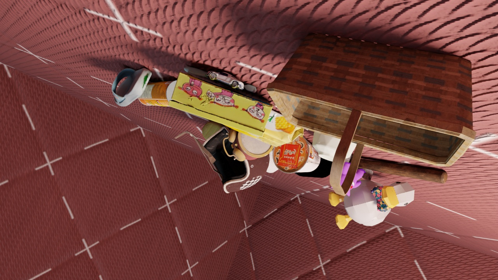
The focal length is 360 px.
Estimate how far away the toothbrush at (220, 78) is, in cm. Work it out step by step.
Edge pixels: (184, 67), (256, 90)
True span across the line of sight ~ 17.2 cm
Span in the image = sqrt((256 - 184)**2 + (90 - 67)**2) = 76 px
Depth = focal length * true span / span in the image = 360 * 17.2 / 76 = 81.5 cm
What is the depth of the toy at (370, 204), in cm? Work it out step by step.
Edge pixels: (339, 228), (406, 182)
True span across the line of sight ~ 24.6 cm
Span in the image = sqrt((406 - 339)**2 + (228 - 182)**2) = 81 px
Depth = focal length * true span / span in the image = 360 * 24.6 / 81 = 109.3 cm
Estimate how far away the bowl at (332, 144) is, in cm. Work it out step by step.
Edge pixels: (312, 142), (351, 154)
True span across the line of sight ~ 10.9 cm
Span in the image = sqrt((351 - 312)**2 + (154 - 142)**2) = 41 px
Depth = focal length * true span / span in the image = 360 * 10.9 / 41 = 95.7 cm
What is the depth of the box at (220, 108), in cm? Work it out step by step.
Edge pixels: (174, 88), (266, 121)
True span across the line of sight ~ 22.6 cm
Span in the image = sqrt((266 - 174)**2 + (121 - 88)**2) = 98 px
Depth = focal length * true span / span in the image = 360 * 22.6 / 98 = 83.0 cm
